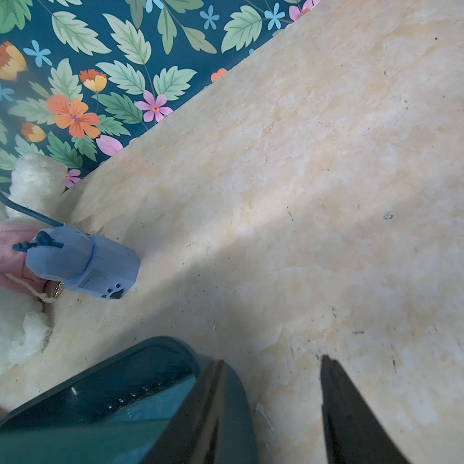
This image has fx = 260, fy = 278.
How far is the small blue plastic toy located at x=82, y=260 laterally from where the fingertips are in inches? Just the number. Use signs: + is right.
-7.5
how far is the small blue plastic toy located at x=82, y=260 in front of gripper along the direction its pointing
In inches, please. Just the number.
6.3
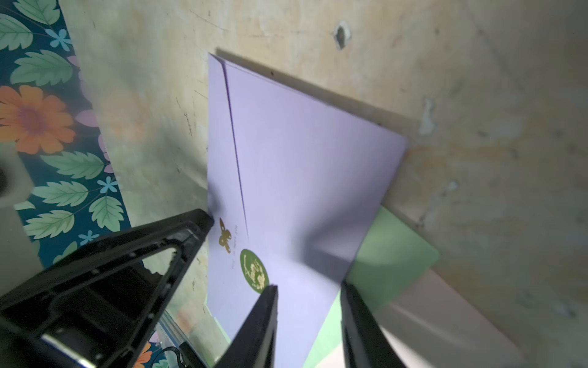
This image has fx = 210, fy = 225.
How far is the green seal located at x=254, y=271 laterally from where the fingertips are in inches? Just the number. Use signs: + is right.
-1.4
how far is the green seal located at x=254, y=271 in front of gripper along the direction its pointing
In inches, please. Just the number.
1.5
